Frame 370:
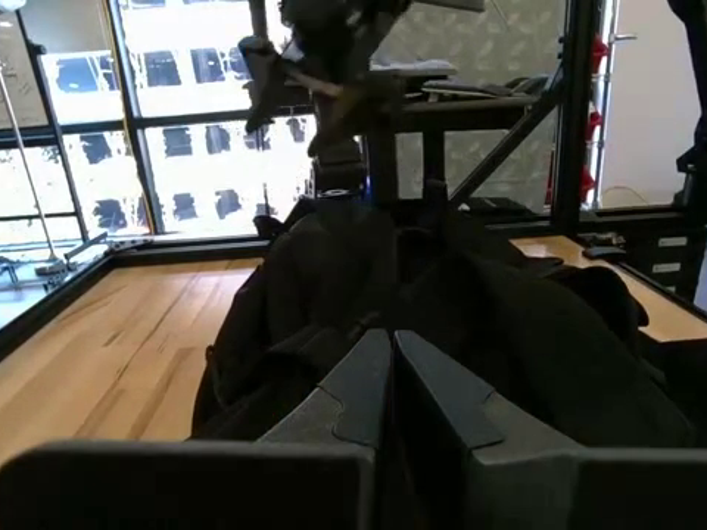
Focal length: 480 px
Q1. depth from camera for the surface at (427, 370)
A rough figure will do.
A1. 8 cm

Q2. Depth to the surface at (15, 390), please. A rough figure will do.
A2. 39 cm

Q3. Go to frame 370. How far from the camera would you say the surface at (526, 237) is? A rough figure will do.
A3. 69 cm

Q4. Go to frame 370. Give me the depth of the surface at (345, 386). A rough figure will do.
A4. 7 cm

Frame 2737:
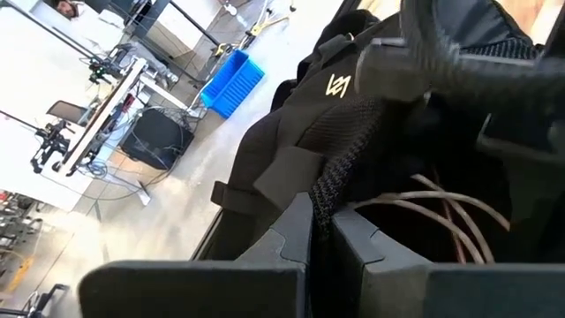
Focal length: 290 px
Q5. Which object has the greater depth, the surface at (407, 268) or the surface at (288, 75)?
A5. the surface at (288, 75)

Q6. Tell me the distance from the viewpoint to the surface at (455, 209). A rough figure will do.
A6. 16 cm

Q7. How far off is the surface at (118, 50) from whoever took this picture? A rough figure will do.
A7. 287 cm

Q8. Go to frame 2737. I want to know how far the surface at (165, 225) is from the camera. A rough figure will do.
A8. 219 cm

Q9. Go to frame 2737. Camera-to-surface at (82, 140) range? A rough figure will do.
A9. 246 cm

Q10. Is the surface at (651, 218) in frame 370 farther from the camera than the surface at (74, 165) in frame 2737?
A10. nope

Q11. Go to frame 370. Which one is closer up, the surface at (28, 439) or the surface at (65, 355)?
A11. the surface at (28, 439)

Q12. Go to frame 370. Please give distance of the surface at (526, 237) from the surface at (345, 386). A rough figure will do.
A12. 67 cm

